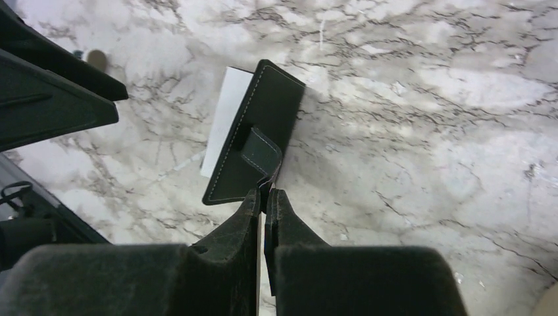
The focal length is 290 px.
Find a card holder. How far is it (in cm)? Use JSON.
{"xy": [256, 143], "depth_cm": 18.1}
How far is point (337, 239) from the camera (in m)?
0.23
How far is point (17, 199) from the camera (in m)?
0.44
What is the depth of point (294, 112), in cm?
23.9
